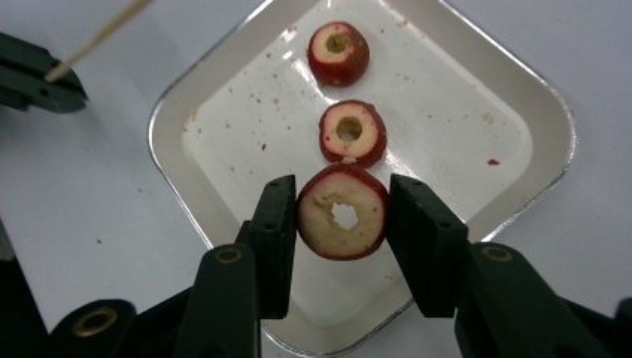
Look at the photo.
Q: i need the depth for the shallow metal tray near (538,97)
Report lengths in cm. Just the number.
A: 12.9
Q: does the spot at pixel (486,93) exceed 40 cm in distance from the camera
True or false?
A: false
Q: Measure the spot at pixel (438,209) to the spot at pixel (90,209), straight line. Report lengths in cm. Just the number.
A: 19.3
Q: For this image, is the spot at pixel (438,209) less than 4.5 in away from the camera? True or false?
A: true
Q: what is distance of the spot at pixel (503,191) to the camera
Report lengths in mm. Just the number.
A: 136
